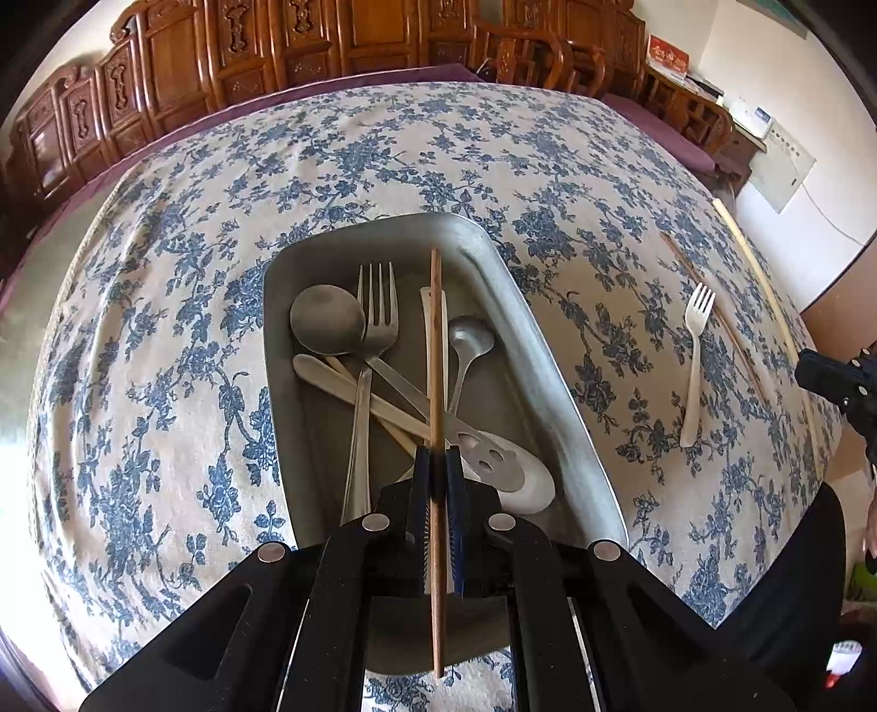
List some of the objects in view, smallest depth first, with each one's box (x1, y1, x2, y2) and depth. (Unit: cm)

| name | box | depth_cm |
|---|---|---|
| white plastic spoon | [293, 354, 555, 514] | 14.5 |
| metal spoon | [290, 285, 524, 491] | 18.2 |
| gray metal tray | [263, 213, 628, 674] | 18.9 |
| metal fork | [341, 262, 398, 524] | 19.3 |
| metal spoon | [448, 315, 496, 415] | 19.4 |
| metal fork | [680, 283, 715, 447] | 22.6 |

